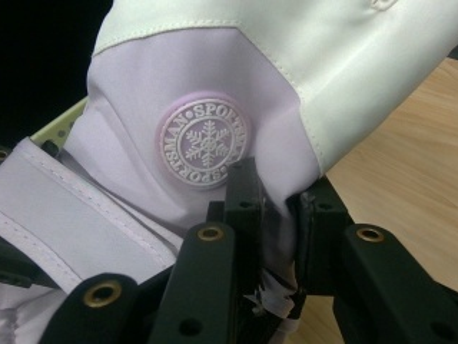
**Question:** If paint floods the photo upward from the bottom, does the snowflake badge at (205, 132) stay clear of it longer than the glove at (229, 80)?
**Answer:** no

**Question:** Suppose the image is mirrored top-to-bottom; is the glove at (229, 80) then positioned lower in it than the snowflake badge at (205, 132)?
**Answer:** yes

